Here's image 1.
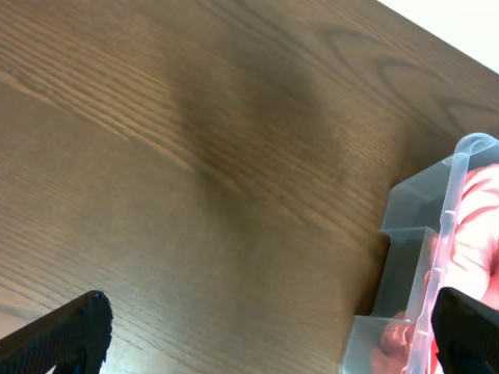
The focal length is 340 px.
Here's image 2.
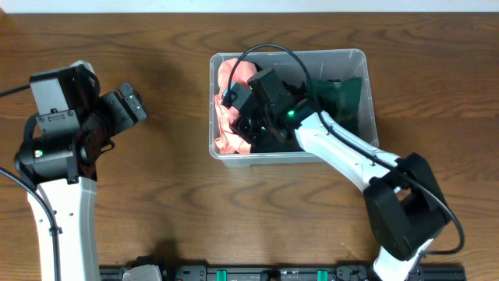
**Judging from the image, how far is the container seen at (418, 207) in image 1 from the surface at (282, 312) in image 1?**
18.1 centimetres

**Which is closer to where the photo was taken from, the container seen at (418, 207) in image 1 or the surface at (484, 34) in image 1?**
the container seen at (418, 207) in image 1

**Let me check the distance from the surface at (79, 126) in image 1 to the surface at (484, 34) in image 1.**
53.4 centimetres

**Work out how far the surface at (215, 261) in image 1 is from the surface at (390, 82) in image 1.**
33.5 centimetres

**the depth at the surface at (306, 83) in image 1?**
42.7 centimetres

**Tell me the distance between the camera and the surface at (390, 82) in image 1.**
45.7 centimetres

